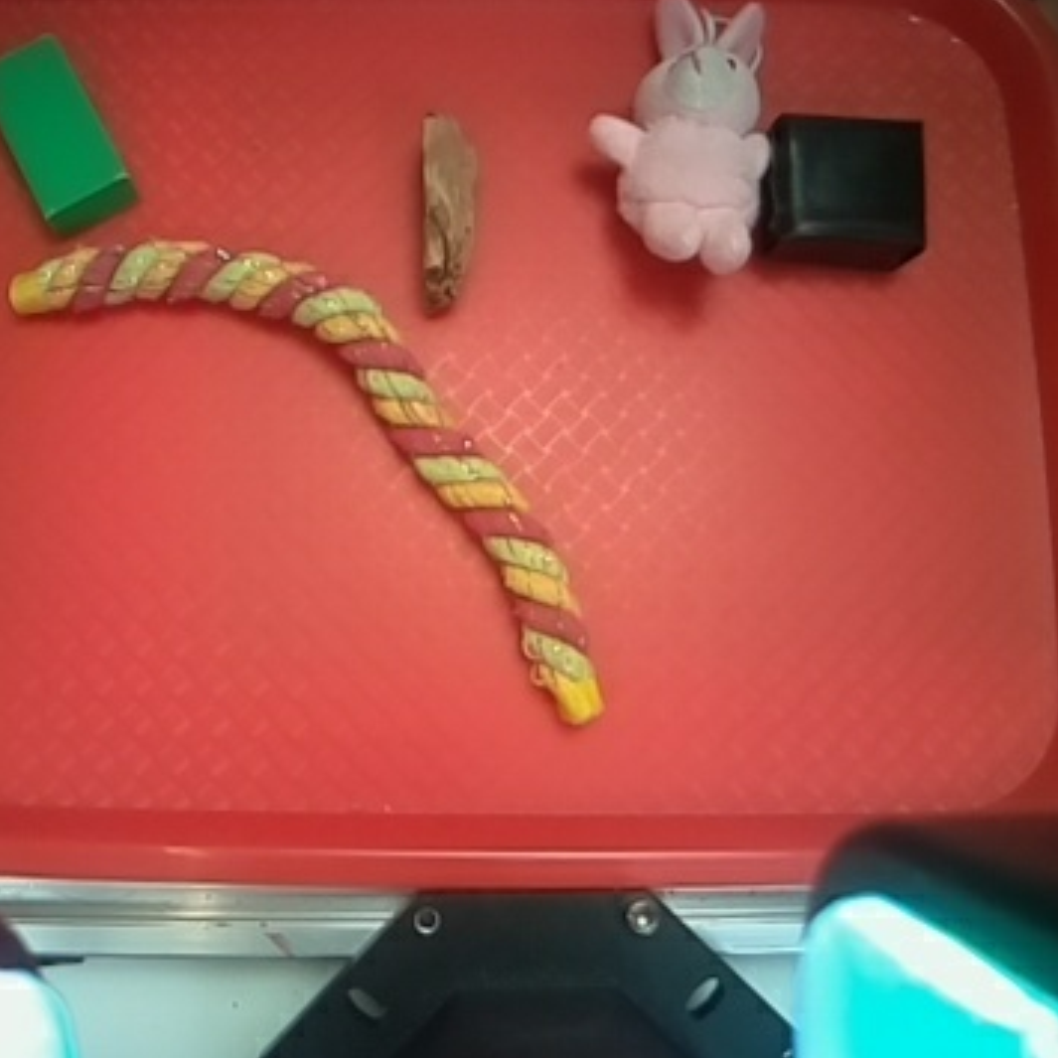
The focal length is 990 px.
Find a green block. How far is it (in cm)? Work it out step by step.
Pixel: (55, 132)
Edges: (14, 157), (99, 114)
Size in pixels = √((99 - 14)² + (157 - 114)²) = 95 px
Actual size ≈ 2.9 cm
Depth = focal length · actual size / size in pixels = 990 · 2.9 / 95 = 30.2 cm
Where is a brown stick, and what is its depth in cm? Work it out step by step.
Pixel: (451, 207)
Edges: (450, 117), (450, 311)
Size in pixels = 311 - 117 = 194 px
Actual size ≈ 5.9 cm
Depth = focal length · actual size / size in pixels = 990 · 5.9 / 194 = 30.1 cm
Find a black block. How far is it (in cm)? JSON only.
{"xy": [847, 189], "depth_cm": 28.5}
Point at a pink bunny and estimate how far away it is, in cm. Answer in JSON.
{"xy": [689, 138], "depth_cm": 28.1}
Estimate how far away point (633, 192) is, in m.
0.286
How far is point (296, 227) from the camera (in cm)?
30.7
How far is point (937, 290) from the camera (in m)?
0.309
